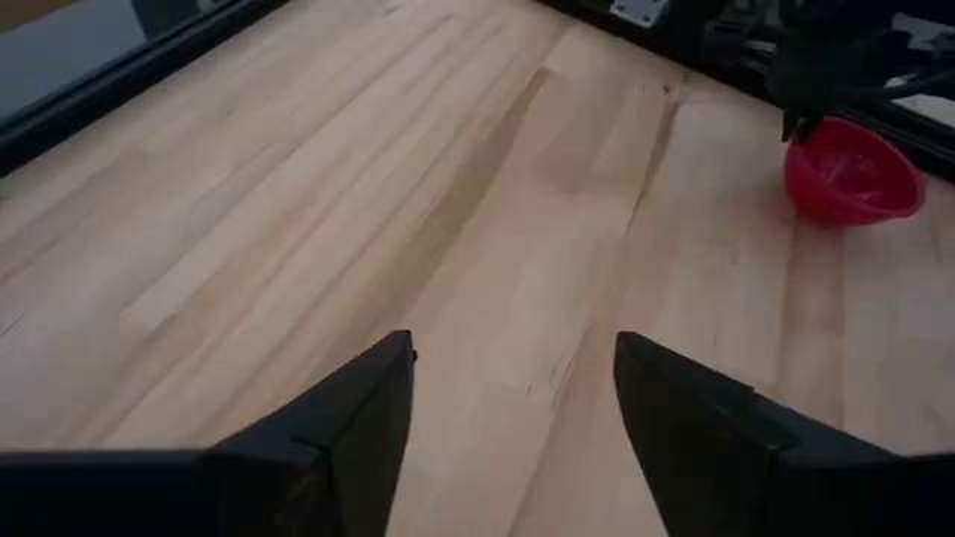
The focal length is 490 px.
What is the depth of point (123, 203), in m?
0.320
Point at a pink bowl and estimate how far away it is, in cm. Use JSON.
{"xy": [851, 169], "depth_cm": 46.7}
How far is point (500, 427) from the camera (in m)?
0.286
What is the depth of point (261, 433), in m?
0.062
